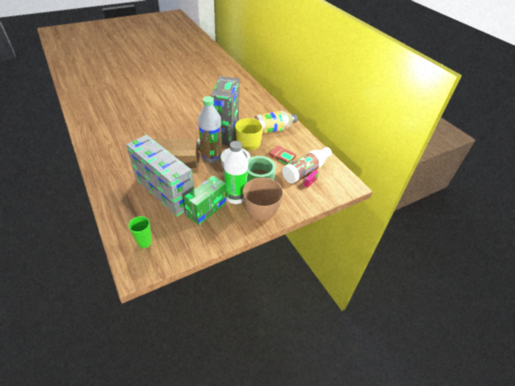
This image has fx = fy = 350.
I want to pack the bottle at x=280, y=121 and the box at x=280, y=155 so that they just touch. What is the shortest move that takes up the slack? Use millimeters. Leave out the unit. 71
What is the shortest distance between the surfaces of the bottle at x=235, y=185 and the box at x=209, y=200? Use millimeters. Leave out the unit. 9
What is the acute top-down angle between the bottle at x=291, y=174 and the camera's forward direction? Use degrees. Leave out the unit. 46
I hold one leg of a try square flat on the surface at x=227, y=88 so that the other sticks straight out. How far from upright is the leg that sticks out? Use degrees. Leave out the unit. 0
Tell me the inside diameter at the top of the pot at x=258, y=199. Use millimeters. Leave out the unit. 104
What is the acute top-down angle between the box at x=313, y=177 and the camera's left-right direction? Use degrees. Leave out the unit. 51
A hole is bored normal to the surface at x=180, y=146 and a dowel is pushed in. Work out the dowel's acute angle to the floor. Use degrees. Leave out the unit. 90
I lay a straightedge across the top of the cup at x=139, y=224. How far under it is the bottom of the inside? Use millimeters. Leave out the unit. 73
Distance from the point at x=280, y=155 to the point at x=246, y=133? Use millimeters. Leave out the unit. 130
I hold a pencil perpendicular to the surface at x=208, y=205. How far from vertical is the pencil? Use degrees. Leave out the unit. 90
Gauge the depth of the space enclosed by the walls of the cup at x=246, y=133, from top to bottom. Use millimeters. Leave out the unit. 68
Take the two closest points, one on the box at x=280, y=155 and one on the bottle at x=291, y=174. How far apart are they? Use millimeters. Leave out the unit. 28
